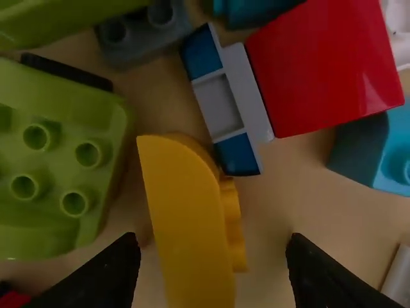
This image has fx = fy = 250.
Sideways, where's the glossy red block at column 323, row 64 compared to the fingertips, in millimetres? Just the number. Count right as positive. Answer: +29
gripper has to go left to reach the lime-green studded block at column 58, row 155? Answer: Yes
